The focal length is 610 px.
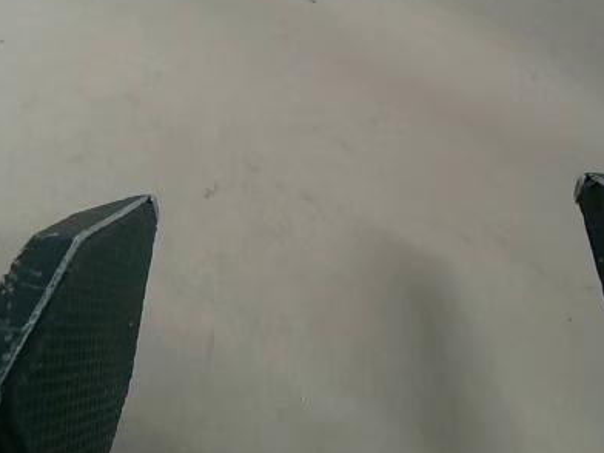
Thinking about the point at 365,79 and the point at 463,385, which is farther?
the point at 365,79

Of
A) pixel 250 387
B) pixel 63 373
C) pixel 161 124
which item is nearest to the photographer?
pixel 63 373

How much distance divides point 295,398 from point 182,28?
4.20 inches

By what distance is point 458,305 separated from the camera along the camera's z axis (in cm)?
12.9

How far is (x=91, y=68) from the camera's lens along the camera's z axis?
150 millimetres

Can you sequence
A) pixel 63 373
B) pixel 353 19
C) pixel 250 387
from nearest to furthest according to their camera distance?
pixel 63 373 < pixel 250 387 < pixel 353 19

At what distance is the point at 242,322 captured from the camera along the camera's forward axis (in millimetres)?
118

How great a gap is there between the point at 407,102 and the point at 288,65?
3.4 centimetres

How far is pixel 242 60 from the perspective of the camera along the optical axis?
0.532 feet

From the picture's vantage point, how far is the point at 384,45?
17.8 centimetres

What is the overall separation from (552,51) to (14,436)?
0.19 m

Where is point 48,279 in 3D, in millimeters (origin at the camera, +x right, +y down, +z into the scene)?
(-28, 6, 68)

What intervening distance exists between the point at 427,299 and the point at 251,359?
0.04 metres

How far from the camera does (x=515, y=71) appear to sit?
0.18m

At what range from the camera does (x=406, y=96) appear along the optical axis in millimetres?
165

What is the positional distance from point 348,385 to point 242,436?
0.071 feet

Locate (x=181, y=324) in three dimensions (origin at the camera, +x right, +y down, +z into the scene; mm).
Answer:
(-22, 18, 116)

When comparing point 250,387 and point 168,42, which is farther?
point 168,42

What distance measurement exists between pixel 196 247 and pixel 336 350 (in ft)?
0.12

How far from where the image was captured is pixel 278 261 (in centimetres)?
12.8

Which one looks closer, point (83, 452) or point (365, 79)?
point (83, 452)

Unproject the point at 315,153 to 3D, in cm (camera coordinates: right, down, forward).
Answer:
(0.3, -1.8, 14.7)

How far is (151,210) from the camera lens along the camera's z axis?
0.330 ft
